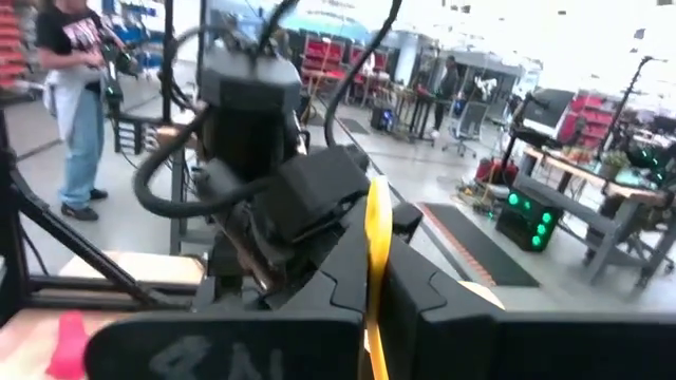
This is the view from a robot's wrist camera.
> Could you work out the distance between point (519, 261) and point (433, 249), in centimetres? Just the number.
82
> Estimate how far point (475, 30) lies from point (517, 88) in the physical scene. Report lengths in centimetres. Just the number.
106
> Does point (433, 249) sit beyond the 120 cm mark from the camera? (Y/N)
Y
